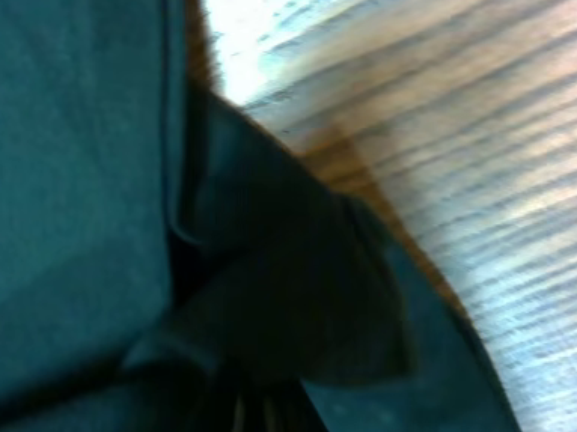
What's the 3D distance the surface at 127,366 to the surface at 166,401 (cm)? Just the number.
1.7
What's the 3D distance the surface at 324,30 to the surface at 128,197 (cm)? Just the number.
7.0
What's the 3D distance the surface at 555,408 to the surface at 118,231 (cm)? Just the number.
14.3
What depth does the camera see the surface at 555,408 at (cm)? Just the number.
15.5
